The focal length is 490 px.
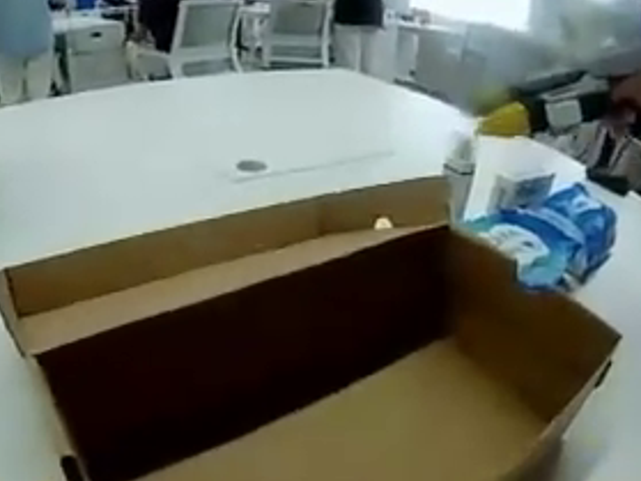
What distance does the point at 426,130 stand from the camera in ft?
2.916

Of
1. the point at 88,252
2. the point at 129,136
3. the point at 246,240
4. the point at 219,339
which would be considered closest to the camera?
the point at 219,339

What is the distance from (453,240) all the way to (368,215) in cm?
9.9

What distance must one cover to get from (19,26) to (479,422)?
9.073ft

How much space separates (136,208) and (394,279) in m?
0.303

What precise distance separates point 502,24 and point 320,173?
4.557m

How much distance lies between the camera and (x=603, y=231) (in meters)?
0.511

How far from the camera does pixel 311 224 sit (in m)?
0.462

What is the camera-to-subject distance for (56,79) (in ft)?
8.329

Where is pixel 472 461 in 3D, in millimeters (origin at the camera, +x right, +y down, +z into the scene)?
(101, 132, 271)

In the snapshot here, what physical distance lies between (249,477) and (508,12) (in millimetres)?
4980

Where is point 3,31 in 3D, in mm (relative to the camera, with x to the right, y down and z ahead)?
(-1629, -1192, 2034)

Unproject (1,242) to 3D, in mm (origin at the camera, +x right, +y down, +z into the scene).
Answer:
(-315, -2, 408)

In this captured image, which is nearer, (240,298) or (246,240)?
(240,298)

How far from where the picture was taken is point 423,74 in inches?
174.69

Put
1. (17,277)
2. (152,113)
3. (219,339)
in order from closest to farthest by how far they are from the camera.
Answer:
(219,339) → (17,277) → (152,113)

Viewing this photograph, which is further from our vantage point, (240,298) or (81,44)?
(81,44)

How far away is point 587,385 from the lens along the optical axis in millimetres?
225

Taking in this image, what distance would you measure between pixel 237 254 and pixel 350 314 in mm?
143

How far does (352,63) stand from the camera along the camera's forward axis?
3.498 metres

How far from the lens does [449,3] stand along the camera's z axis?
15.070 ft

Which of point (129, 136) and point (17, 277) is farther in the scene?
point (129, 136)

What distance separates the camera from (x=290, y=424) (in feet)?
0.915
